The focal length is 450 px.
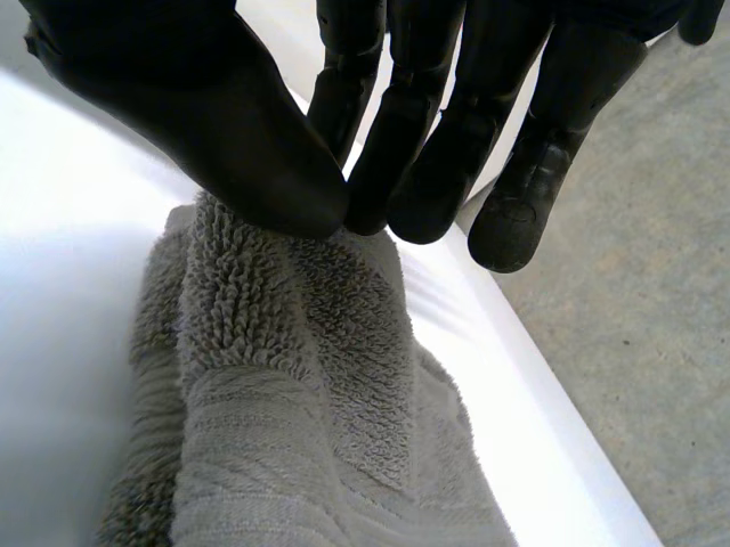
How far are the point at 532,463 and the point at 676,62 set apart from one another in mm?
654

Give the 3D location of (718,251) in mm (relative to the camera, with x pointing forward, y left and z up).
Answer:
(542, -435, 22)

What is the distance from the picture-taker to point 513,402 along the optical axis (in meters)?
0.41

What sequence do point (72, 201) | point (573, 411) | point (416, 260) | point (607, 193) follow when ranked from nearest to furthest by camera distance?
point (72, 201), point (416, 260), point (573, 411), point (607, 193)

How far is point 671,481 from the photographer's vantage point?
493 millimetres

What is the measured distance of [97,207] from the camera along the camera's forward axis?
193 millimetres

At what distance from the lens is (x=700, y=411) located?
49.7cm

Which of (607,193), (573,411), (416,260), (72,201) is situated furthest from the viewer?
(607,193)

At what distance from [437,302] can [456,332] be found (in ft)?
0.11

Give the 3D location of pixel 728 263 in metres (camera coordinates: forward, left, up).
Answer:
(0.530, -0.438, 0.007)

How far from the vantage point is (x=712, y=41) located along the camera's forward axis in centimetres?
64.1

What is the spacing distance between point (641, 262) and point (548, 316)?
141 millimetres

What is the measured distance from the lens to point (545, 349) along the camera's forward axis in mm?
640

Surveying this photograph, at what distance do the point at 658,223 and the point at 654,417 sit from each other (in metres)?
0.25

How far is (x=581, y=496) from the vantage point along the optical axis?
385 mm

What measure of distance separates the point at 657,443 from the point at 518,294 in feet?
0.88

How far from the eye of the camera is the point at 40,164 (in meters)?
0.19

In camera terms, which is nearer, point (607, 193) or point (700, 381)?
point (700, 381)

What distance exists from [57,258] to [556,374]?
0.61 metres

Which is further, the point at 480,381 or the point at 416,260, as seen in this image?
the point at 416,260

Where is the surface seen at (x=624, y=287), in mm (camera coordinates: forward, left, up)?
(600, -354, -24)

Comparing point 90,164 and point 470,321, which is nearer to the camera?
point 90,164

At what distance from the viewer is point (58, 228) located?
17.3 cm
